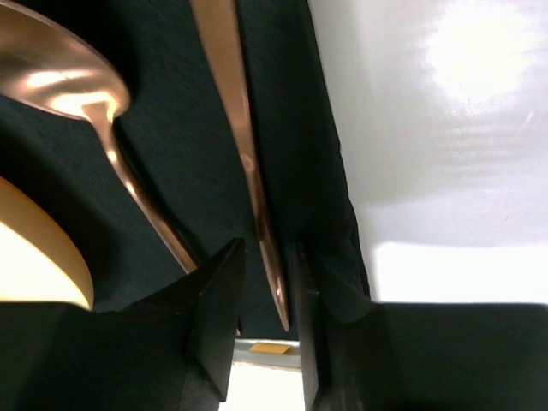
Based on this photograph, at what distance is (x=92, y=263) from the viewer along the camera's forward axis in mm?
193

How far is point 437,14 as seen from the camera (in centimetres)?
8.3

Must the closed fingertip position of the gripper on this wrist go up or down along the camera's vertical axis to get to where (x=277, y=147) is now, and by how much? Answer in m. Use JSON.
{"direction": "up", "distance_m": 0.038}

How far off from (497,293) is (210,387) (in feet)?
0.501

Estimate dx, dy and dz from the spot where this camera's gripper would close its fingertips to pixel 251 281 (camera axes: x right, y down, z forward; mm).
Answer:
(-10, 23, 30)

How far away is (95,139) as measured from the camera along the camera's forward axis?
0.127 meters

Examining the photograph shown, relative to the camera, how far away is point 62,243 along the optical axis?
162 mm

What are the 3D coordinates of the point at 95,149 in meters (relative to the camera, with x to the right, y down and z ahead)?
(-0.073, -0.021, 0.130)

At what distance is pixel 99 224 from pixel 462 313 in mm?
170

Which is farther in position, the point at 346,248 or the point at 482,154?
the point at 346,248

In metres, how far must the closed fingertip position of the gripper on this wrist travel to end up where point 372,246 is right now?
0.049

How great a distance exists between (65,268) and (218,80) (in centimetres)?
12.4

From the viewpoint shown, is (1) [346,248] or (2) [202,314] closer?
(2) [202,314]

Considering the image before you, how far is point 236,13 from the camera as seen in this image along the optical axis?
0.283ft

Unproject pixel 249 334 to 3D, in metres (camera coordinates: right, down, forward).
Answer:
(-0.022, 0.088, 0.225)

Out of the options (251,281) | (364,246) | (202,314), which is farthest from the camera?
(251,281)

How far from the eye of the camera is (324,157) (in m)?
0.115

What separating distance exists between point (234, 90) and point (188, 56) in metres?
0.016

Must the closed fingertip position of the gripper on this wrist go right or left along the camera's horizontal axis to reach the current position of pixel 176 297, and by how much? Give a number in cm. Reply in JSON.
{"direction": "left", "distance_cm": 2.0}

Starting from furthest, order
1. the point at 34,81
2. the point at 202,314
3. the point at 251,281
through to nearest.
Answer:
1. the point at 251,281
2. the point at 34,81
3. the point at 202,314

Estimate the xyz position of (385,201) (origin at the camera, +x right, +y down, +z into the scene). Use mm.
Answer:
(42, -1, 134)

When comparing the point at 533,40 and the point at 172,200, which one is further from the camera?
the point at 172,200

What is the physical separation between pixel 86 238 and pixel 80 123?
0.253 ft

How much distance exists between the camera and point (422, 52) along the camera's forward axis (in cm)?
9.0

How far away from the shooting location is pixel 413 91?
0.098m

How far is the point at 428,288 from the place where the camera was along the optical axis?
176 millimetres

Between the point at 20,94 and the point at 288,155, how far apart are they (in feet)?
0.277
